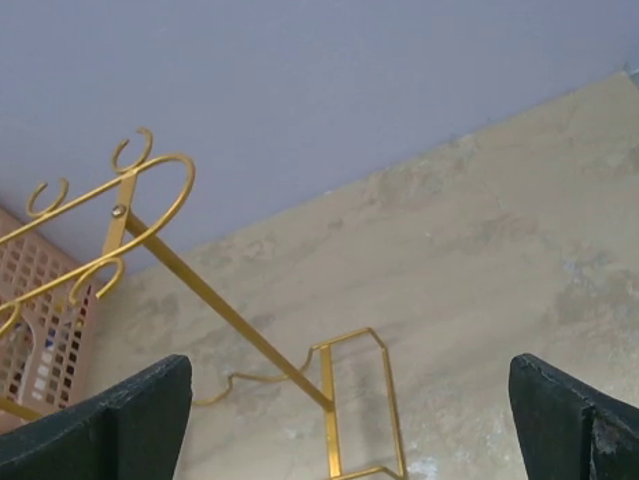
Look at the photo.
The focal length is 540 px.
How far is the golden rack seen at (122,184) from my fingertips? (Unit: cm) Digits only.
24.9
